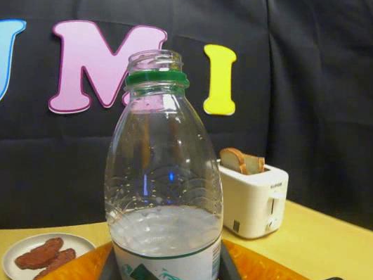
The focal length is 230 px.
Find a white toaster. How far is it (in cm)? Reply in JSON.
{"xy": [255, 201], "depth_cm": 43.5}
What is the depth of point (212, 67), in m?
0.785
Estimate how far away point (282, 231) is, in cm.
48.2
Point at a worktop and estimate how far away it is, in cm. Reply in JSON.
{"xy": [351, 260], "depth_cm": 31.0}
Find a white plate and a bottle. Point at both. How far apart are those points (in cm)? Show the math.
White plate: pixel (17, 253), depth ≈ 34.7 cm
Bottle: pixel (165, 204), depth ≈ 10.1 cm
Gap in the image plane ≈ 38.7 cm
Depth gap = 34.7 - 10.1 = 24.6 cm
Distance = sqrt(gap in the image plane^2 + depth gap^2) = sqrt(38.7^2 + 24.6^2) = 45.9 cm
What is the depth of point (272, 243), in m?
0.435
